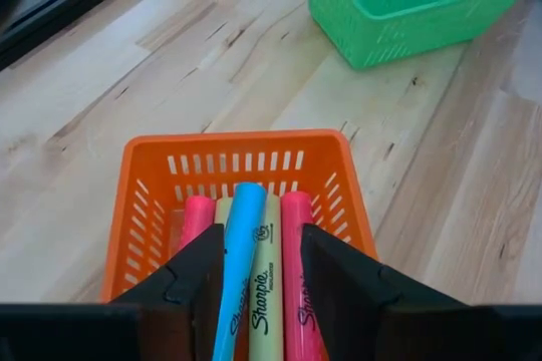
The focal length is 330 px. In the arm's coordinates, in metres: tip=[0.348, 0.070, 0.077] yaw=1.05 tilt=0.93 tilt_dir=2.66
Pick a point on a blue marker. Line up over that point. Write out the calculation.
Blue marker: pixel (238, 262)
Spot straight below the gripper: (261, 292)
Error right in the picture ≈ -0.010 m
Error up in the picture ≈ 0.010 m
Picture right, in the arm's axes = (cos(yaw), sin(yaw)) = (cos(1.05), sin(1.05)) = (0.498, 0.867)
Picture up, in the arm's axes = (-sin(yaw), cos(yaw)) = (-0.867, 0.498)
Move = error right × picture right + error up × picture up = -0.010 × (0.498, 0.867) + 0.010 × (-0.867, 0.498) = (-0.014, -0.004) m
Goal = tip + move = (0.348, 0.070) + (-0.014, -0.004) = (0.334, 0.066) m
Distance to move = √((-0.014)² + (-0.004)²) = 0.015 m
Lined up already (within 0.02 m)? 0.015 < 0.02, so yes
